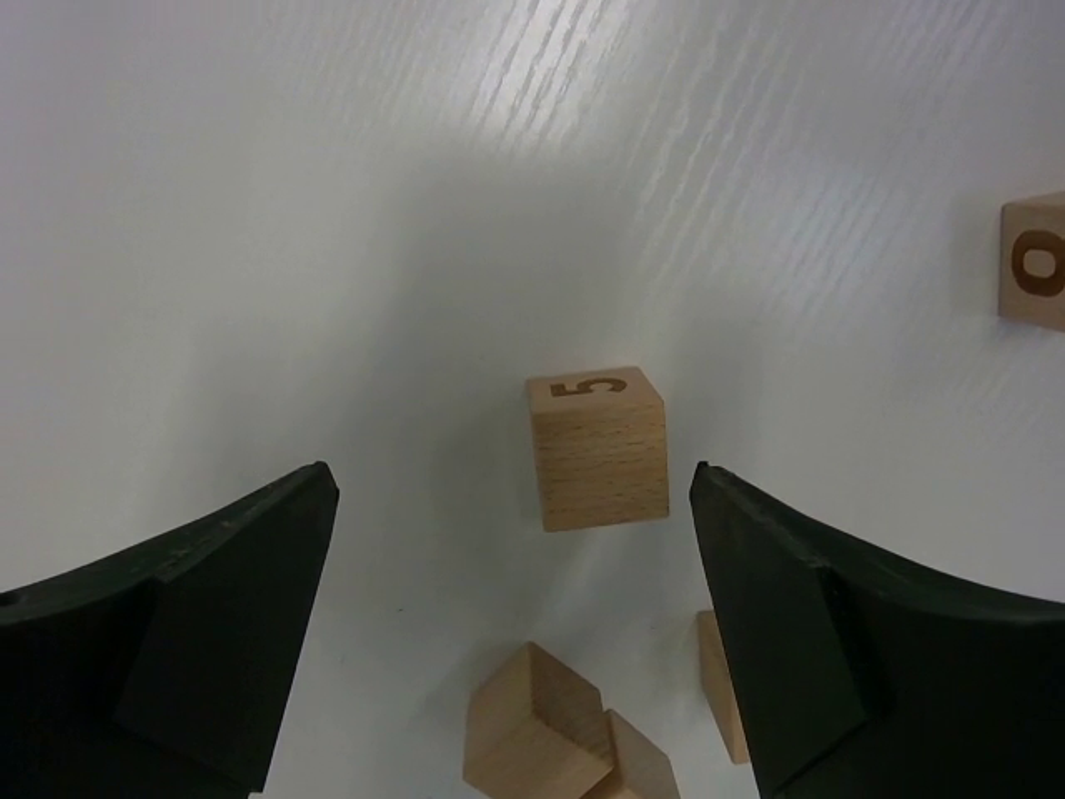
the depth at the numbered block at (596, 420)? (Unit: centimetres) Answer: The camera sees the numbered block at (596, 420) at a depth of 14.5 centimetres.
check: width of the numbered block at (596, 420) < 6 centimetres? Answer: yes
